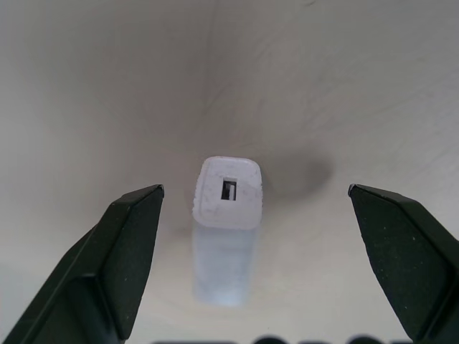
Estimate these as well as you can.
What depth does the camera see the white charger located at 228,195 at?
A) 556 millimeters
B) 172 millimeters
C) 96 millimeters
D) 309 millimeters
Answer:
C
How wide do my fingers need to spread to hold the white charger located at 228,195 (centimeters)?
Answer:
2.3 centimeters
